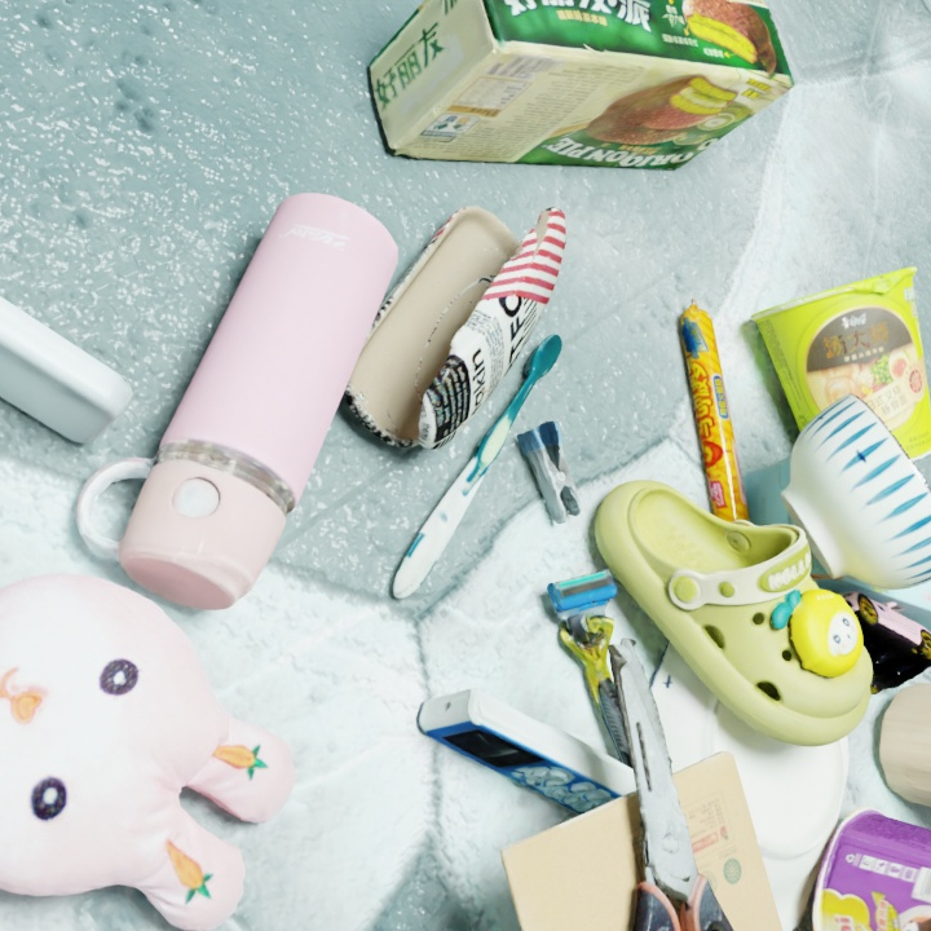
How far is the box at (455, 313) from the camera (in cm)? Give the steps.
Edges: (551, 208), (380, 439)
Real span across the view ≈ 15.4 cm
Span in pixels = √((551 - 380)² + (439 - 208)²) = 287 px
Focal length ≈ 1190 px
Depth = focal length · real span / span in pixels = 1190 · 15.4 / 287 = 63.9 cm
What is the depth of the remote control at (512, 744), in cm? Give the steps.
Edges: (425, 700), (620, 797)
Real span across the view ≈ 10.9 cm
Span in pixels = √((620 - 425)² + (797 - 700)²) = 218 px
Depth = focal length · real span / span in pixels = 1190 · 10.9 / 218 = 59.5 cm
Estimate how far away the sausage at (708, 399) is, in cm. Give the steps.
Edges: (691, 304), (731, 520)
Real span across the view ≈ 14.1 cm
Span in pixels = √((731 - 691)² + (520 - 304)²) = 220 px
Depth = focal length · real span / span in pixels = 1190 · 14.1 / 220 = 76.3 cm
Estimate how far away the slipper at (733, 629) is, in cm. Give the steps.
Edges: (629, 481), (846, 736)
Real span across the view ≈ 18.6 cm
Span in pixels = √((846 - 629)² + (736 - 481)²) = 335 px
Depth = focal length · real span / span in pixels = 1190 · 18.6 / 335 = 66.1 cm
